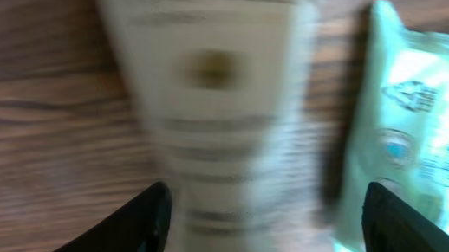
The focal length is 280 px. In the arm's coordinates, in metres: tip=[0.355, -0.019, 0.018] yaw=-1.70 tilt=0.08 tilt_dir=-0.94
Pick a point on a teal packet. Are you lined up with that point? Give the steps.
Teal packet: at (441, 142)
Going straight down, the gripper lands at: (257, 152)
Error right in the image ≈ 0.054 m
Error up in the image ≈ 0.023 m
Image right, in the arm's axes = (cos(yaw), sin(yaw)) = (cos(-1.70), sin(-1.70)) = (-0.129, -0.992)
Image up, in the arm's axes = (-sin(yaw), cos(yaw)) = (0.992, -0.129)
Move = error right · image right + error up · image up = 0.054 · (-0.129, -0.992) + 0.023 · (0.992, -0.129) = (0.016, -0.057) m
New position = tip + move = (0.355, -0.019) + (0.016, -0.057) = (0.371, -0.076) m
Distance to move = √(0.016² + (-0.057)²) = 0.059 m
Lined up (within 0.02 m)? 0.059 ≥ 0.02, so no
